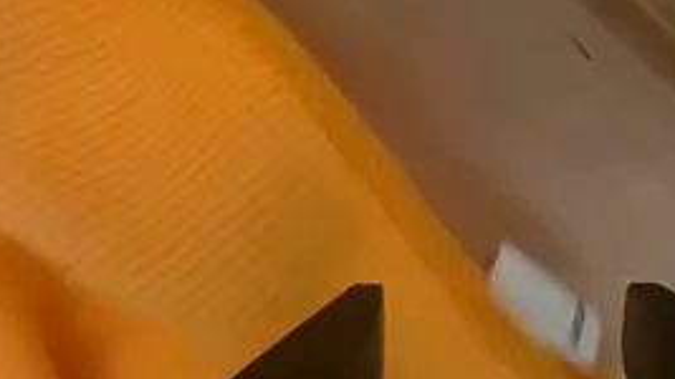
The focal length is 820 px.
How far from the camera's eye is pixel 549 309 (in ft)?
0.476

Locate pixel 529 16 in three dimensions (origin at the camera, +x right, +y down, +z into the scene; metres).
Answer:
(0.032, -0.029, 0.132)

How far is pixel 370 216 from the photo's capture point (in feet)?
0.455

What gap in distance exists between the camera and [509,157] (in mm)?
141

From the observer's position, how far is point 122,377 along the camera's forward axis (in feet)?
0.533

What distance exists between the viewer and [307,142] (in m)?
0.136

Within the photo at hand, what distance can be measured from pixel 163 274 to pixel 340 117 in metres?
0.038

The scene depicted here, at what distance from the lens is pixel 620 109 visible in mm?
135

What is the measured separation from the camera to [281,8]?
13.8 cm

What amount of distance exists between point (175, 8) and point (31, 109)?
28 mm

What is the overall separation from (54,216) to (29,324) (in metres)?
0.032

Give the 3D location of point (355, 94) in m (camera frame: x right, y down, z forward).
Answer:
(0.003, -0.016, 0.141)

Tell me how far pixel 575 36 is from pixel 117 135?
0.249 feet

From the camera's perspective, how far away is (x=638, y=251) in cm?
14.4

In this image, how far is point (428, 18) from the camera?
135mm

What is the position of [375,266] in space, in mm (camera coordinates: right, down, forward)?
(7, 13, 141)

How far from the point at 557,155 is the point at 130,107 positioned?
0.071 meters
